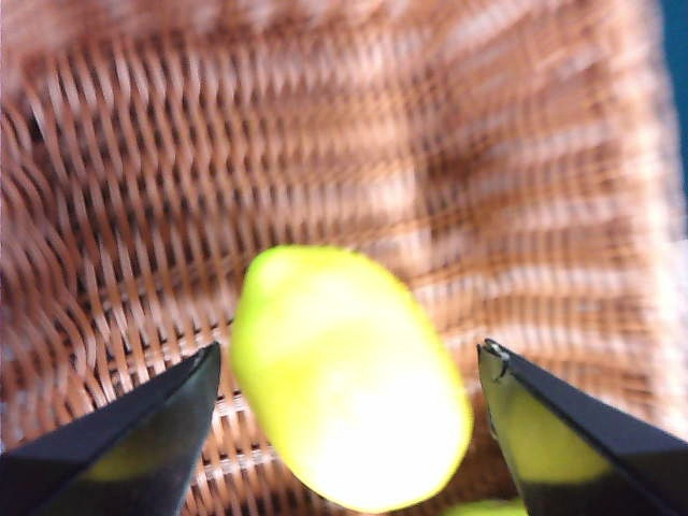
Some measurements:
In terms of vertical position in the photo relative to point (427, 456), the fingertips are further up.
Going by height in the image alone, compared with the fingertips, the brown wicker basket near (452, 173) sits higher.
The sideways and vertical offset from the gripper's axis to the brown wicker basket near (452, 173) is 1.5 inches to the right and 1.5 inches up.
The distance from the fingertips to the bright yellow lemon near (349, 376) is 0.5 inches.
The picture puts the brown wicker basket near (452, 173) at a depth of 7.2 inches.
